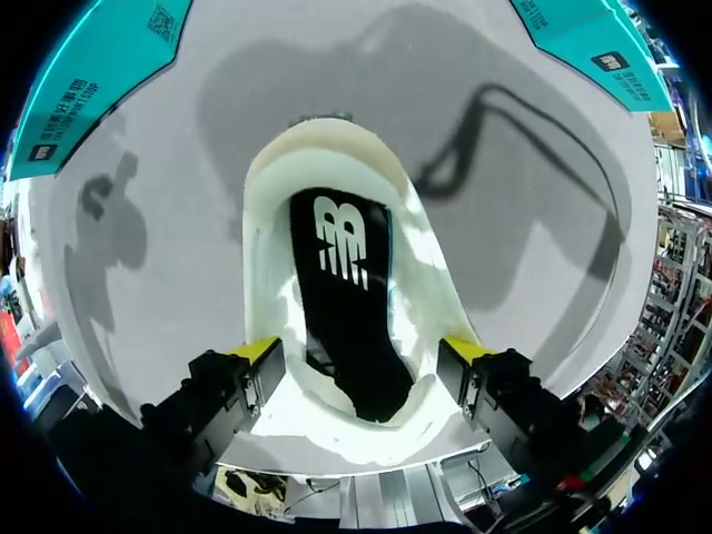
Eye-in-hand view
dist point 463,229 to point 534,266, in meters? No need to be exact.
Roughly 0.10 m in a straight line.
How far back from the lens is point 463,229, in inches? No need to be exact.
7 in or so.
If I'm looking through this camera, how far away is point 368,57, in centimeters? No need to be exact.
Approximately 14 cm.
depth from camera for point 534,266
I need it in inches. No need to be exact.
About 8 in from the camera.
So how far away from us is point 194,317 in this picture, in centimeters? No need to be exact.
Approximately 18 cm.
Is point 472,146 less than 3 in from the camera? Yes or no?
no
